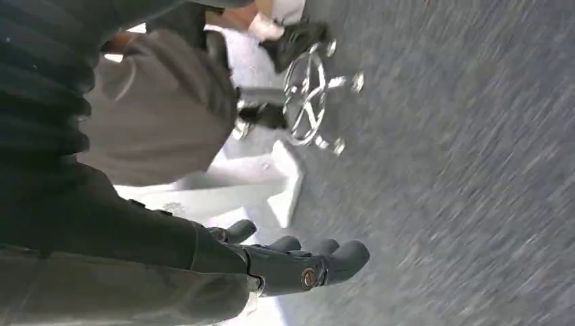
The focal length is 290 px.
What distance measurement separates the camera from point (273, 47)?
1056 millimetres

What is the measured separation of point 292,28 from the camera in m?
1.054

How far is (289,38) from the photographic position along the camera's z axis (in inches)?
41.09

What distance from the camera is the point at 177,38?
69.1cm

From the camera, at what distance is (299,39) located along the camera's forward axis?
1.042 meters

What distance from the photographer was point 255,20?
1048mm
